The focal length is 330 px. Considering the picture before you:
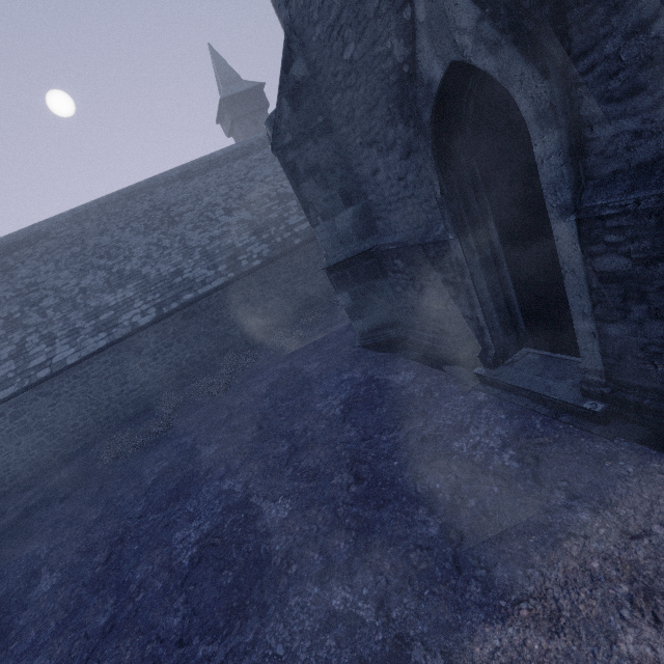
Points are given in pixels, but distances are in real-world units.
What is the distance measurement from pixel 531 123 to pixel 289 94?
15.3ft

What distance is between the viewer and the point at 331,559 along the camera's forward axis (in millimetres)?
3850

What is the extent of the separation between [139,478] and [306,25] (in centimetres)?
974

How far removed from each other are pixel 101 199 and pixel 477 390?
64.7 ft

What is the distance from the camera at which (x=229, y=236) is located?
1481 cm

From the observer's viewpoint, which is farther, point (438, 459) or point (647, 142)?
point (438, 459)

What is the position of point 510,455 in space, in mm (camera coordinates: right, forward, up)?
(2155, 3998, -1493)

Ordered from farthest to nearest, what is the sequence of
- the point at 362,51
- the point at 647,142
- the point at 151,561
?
the point at 151,561, the point at 362,51, the point at 647,142

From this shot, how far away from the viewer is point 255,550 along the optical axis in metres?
4.46

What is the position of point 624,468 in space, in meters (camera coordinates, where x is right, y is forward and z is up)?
(2.91, 3.31, -1.36)

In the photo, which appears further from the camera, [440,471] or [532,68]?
[440,471]

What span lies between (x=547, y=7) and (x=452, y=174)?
1783mm

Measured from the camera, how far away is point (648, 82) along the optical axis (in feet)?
8.18

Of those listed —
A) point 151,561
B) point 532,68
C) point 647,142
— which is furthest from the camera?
point 151,561

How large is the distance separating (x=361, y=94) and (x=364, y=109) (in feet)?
0.64

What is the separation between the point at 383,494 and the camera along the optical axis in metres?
4.34

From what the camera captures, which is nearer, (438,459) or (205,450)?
(438,459)

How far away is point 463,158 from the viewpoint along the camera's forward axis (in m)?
4.45

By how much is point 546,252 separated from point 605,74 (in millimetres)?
1958

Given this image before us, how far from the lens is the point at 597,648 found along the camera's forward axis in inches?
92.1

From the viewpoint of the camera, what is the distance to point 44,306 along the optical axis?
13.3 meters

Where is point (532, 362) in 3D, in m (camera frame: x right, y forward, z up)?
(3.02, 4.99, -0.46)

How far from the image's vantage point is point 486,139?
4117 millimetres
